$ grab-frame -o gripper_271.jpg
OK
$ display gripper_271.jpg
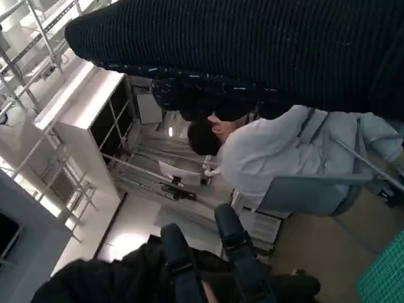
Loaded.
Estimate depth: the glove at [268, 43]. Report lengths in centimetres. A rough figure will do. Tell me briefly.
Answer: Depth: 7 centimeters.
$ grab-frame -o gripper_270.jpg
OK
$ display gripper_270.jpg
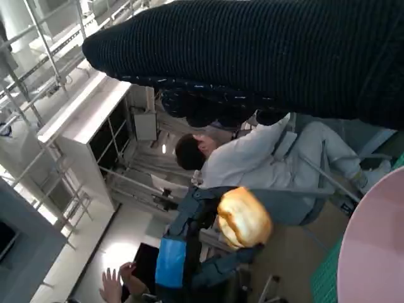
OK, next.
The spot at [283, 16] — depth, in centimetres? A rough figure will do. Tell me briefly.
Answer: I'd estimate 8 centimeters.
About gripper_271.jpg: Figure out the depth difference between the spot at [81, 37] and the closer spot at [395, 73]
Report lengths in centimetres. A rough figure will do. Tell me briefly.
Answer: Around 3 centimeters deeper.
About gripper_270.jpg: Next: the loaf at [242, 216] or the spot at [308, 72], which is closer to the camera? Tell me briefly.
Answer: The spot at [308, 72], by the look of it.
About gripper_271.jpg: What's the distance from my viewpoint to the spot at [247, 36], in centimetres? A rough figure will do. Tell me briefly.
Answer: Depth: 7 centimeters.
